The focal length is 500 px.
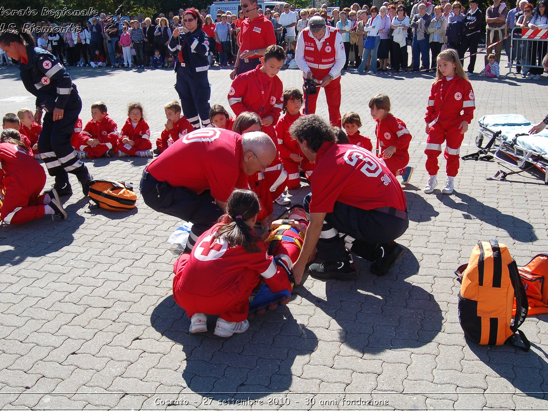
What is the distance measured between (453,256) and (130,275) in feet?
9.39

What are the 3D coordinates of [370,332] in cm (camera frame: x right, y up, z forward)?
(68, -89, 348)

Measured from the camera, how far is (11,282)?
426 cm

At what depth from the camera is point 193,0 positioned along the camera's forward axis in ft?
90.6

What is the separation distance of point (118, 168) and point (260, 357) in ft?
15.7

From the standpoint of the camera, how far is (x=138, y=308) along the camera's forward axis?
3.86 meters

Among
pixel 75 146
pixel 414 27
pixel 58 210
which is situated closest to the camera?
pixel 58 210

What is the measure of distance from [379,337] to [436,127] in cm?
325

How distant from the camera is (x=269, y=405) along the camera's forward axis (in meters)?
2.88

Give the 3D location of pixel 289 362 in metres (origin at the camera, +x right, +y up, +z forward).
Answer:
(0.10, -1.02, 3.21)

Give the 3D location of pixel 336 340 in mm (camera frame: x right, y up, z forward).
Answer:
(428, -927, 3410)

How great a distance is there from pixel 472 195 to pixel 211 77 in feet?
36.8

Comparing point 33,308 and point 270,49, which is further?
point 270,49

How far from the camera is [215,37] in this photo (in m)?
17.4

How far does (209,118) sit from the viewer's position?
6.28 meters

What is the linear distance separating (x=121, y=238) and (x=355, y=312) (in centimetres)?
258

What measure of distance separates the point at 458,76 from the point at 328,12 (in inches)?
714

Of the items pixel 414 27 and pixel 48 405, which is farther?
pixel 414 27

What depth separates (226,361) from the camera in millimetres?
3237

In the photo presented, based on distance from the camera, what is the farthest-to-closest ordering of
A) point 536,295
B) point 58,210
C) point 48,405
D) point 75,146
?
point 75,146, point 58,210, point 536,295, point 48,405

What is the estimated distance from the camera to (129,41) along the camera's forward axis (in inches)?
739

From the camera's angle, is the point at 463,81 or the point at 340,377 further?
the point at 463,81

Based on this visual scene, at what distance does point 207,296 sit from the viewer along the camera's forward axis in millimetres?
3295
